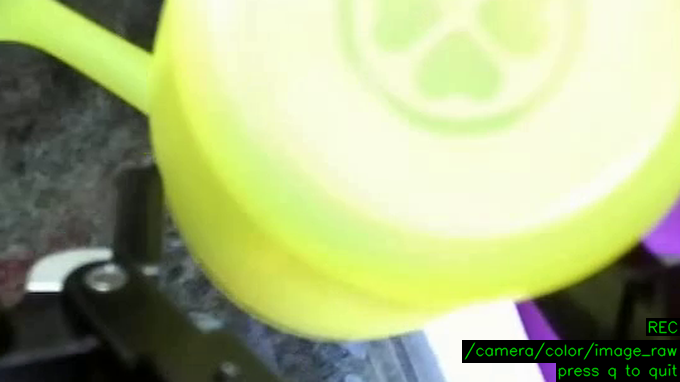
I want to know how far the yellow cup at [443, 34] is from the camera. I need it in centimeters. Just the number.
9.1
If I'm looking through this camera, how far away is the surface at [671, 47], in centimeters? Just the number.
9.5
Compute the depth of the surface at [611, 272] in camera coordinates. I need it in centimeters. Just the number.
14.2
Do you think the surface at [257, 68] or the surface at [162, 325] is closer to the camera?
surface at [257, 68]
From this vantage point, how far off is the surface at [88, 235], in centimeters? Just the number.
25.7
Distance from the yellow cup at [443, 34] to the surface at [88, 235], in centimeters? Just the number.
18.7
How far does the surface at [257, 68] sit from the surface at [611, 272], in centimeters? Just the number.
7.5
